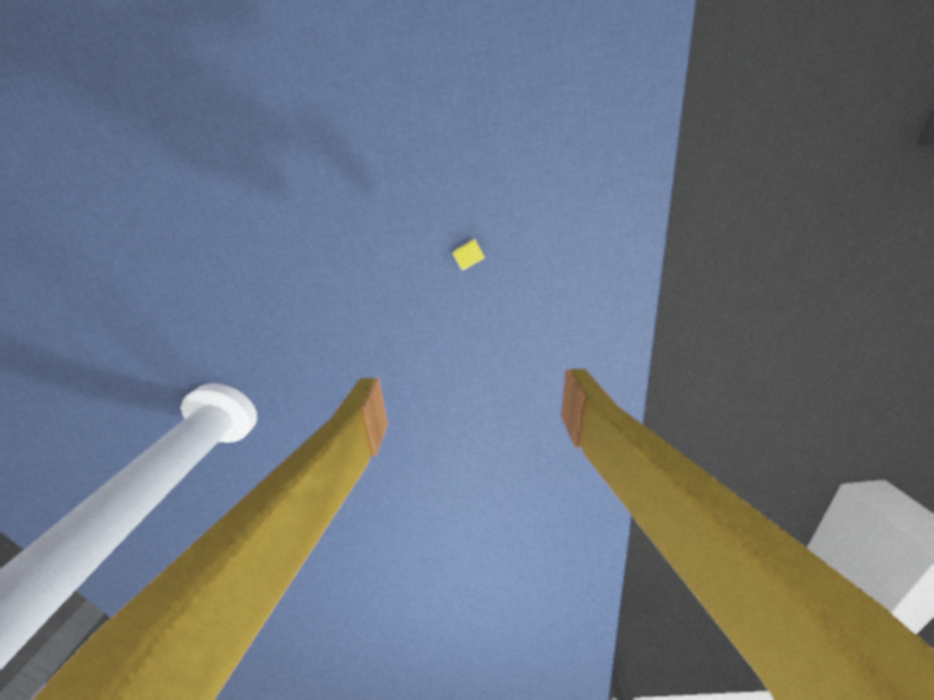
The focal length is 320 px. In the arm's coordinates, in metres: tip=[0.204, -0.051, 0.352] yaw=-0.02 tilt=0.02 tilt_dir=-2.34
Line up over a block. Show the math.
Block: pixel (467, 254)
Where the gripper would land: (470, 262)
Error right in the picture ~ -0.002 m
Error up in the picture ~ 0.008 m
Picture right, in the arm's axes = (cos(yaw), sin(yaw)) = (cos(-0.02), sin(-0.02)) = (1.000, -0.020)
Picture up, in the arm's axes = (-sin(yaw), cos(yaw)) = (0.020, 1.000)
Move = error right * picture right + error up * picture up = -0.002 * (1.000, -0.020) + 0.008 * (0.020, 1.000) = (-0.002, 0.008) m
Target = tip + move = (0.204, -0.051) + (-0.002, 0.008) = (0.202, -0.043) m
Length of the move = sqrt((-0.002)**2 + 0.008**2) = 0.008 m
Already lined up (within 0.02 m)? 0.008 < 0.02, so yes
